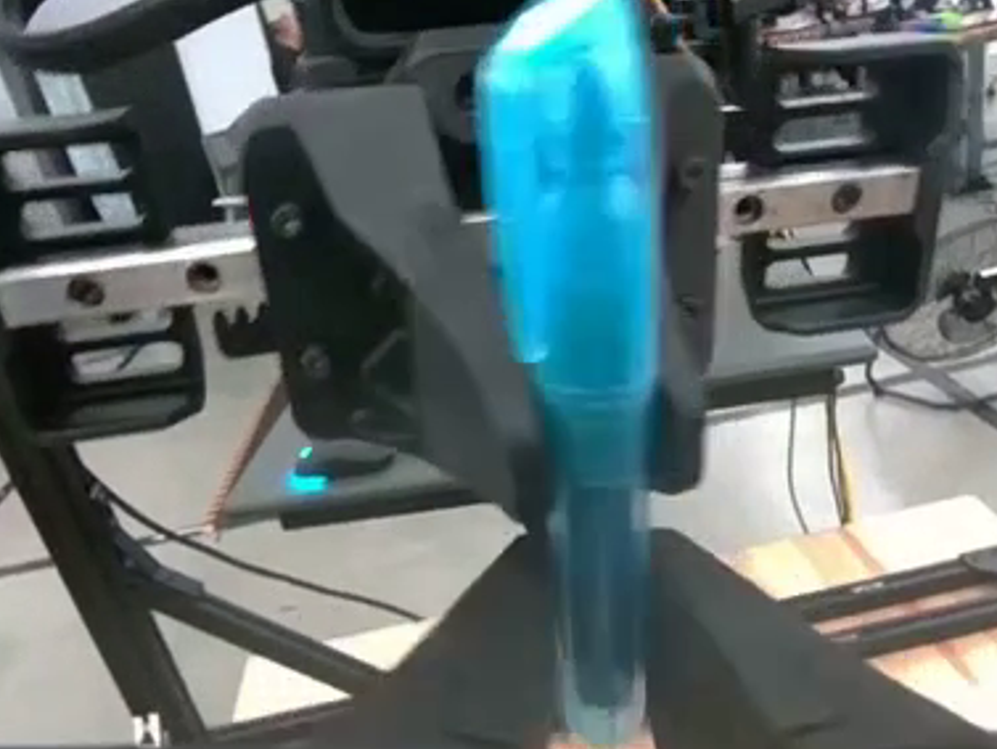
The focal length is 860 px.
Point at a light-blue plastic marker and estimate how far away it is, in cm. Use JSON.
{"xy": [567, 86], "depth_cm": 7.4}
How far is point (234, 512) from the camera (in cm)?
106.0
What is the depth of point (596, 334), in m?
0.086
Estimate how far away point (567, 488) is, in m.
0.095
